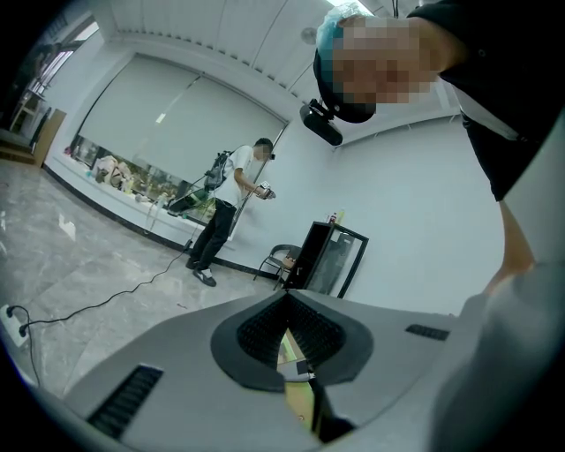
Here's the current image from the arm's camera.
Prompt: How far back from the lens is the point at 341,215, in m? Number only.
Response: 1.32

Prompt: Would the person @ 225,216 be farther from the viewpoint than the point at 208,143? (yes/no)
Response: No

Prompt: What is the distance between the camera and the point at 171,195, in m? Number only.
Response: 1.45

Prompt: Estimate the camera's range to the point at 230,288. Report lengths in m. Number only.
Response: 1.28

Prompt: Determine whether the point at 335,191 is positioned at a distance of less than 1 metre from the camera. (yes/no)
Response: No

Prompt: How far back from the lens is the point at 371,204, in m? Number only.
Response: 1.42

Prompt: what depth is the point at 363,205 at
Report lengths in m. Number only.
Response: 1.51

